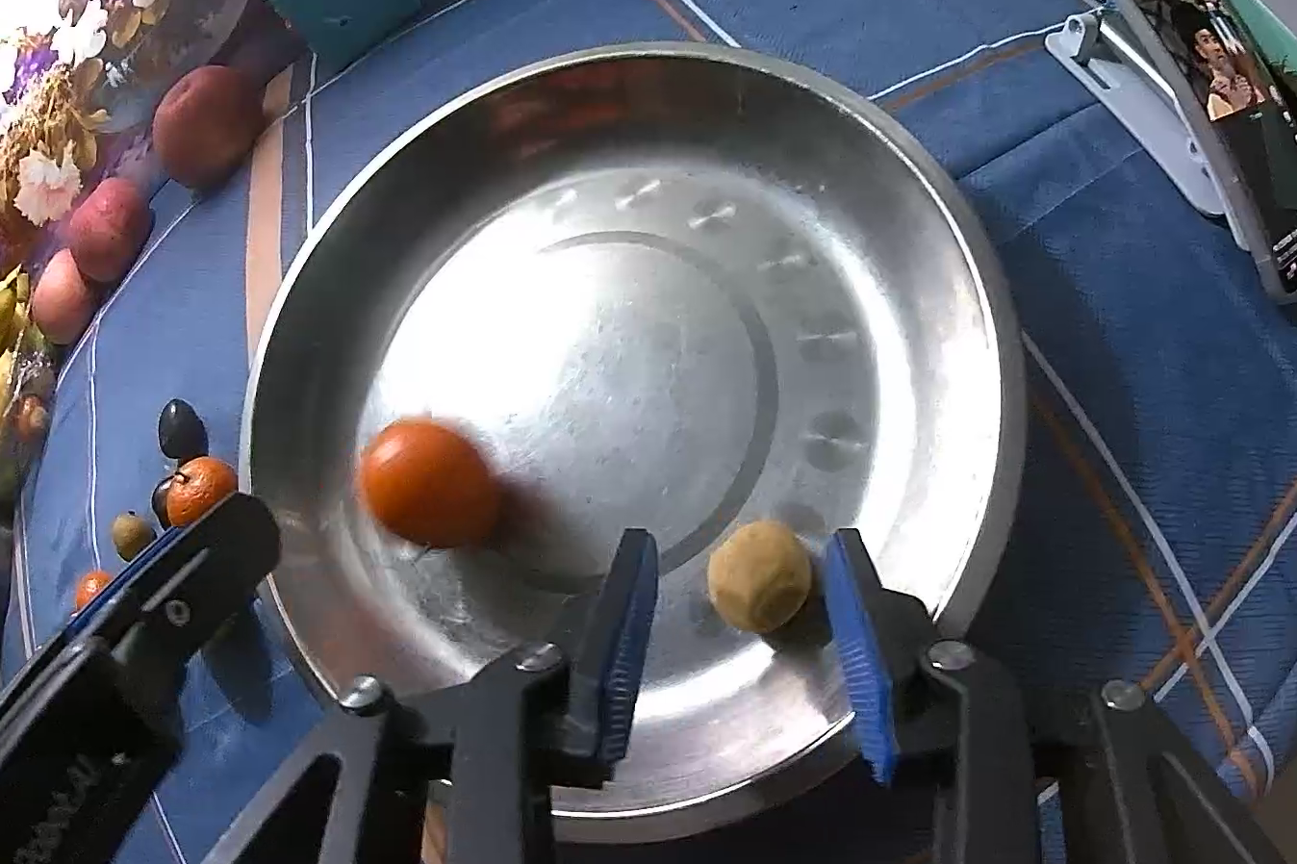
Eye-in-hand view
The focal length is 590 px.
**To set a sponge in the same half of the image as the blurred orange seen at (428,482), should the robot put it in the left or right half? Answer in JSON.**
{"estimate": "left"}

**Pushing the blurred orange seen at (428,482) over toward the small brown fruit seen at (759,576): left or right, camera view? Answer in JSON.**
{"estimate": "right"}

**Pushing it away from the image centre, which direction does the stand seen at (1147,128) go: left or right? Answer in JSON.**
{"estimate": "right"}

